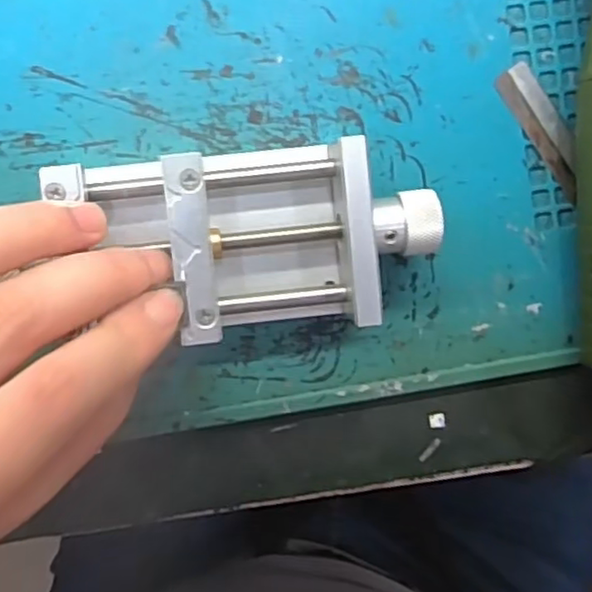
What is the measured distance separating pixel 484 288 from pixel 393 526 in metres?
0.34

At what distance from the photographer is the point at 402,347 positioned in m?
0.23

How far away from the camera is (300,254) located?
21.7cm

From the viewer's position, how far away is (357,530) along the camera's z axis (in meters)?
0.51

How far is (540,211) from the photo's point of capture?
0.761 feet

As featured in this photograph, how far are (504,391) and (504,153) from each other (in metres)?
0.08

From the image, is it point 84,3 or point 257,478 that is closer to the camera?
point 84,3

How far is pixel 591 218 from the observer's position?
0.21 metres

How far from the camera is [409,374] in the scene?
234 mm

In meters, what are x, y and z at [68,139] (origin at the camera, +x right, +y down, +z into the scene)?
(-0.077, -0.053, 0.211)

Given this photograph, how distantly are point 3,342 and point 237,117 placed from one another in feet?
0.36

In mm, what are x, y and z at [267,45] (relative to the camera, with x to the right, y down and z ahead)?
(-10, -85, 213)

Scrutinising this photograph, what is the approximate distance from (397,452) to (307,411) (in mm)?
36

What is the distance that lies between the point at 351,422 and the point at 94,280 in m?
0.11

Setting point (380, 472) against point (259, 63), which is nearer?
point (259, 63)

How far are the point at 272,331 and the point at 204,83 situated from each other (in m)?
0.09

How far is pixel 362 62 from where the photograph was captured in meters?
0.22

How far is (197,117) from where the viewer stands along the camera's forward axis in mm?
215

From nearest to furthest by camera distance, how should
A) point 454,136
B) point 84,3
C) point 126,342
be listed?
point 126,342 → point 84,3 → point 454,136

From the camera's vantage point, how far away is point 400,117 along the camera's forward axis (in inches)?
8.73

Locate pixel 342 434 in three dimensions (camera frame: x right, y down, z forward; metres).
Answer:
(0.016, 0.048, 0.237)

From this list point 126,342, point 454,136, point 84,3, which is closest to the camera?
point 126,342

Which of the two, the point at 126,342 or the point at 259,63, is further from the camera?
the point at 259,63
